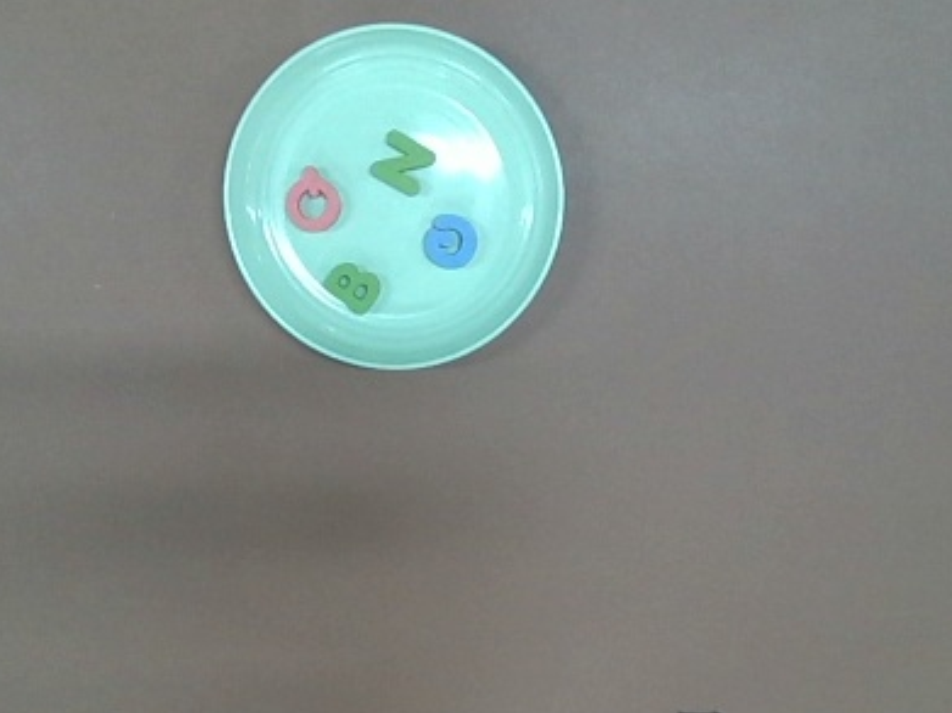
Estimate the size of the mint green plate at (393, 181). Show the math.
Actual size ≈ 19.9 cm
Edge pixels: (394, 25), (394, 368)
Size in pixels = 368 − 25 = 343 px
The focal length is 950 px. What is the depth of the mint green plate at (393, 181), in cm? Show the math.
Distance from the camera = focal length × actual size ÷ size in pixels = 950 × 19.9 ÷ 343 = 55.1 cm
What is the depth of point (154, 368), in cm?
59.5
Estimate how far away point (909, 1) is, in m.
0.544
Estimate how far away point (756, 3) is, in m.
0.547
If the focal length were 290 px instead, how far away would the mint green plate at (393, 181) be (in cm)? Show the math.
Distance from the camera = focal length × actual size ÷ size in pixels = 290 × 19.9 ÷ 343 = 16.8 cm
